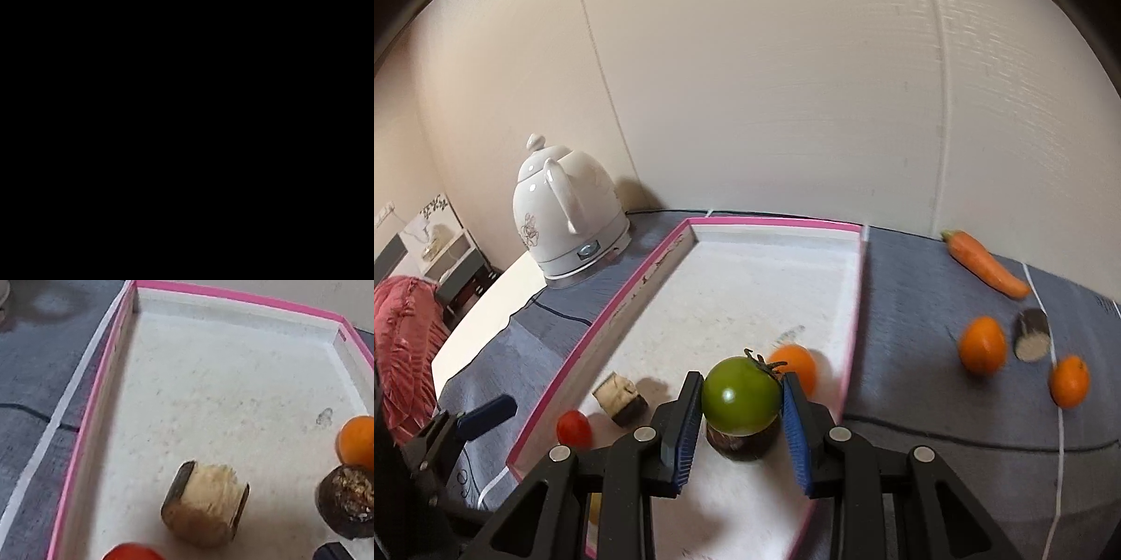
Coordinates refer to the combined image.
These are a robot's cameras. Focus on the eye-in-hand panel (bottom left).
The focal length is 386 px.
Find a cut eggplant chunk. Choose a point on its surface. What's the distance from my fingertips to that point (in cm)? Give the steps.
Where the fingertips would meet: pixel (152, 530), depth ~ 13.1 cm
Cut eggplant chunk: pixel (207, 505), depth ~ 14.9 cm
Forward = object depth - fingertip depth = 14.9 - 13.1 = 1.8 cm
Right of the fingertips ~ 2.2 cm
Down from the fingertips ~ -0.5 cm
Distance = sqrt(forward**2 + right**2 + down**2) = sqrt(1.8**2 + 2.2**2 + (-0.5)**2) = 2.9 cm
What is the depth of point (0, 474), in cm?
17.4
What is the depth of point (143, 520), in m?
0.172
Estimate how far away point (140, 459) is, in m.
0.198
